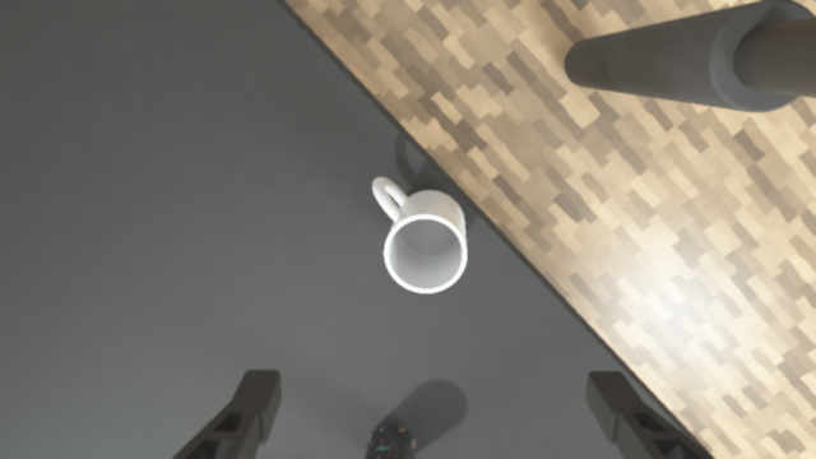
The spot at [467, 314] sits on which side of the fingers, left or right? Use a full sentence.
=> The lateral correction needed for the spot at [467, 314] is to the right.
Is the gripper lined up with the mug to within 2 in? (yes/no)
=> no
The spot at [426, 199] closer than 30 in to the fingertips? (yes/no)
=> yes
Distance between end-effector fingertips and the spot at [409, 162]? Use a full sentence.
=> The Euclidean distance from the gripper fingertips to the spot at [409, 162] is 15.4 in.
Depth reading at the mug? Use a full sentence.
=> The picture puts the mug at a depth of 21.1 in.
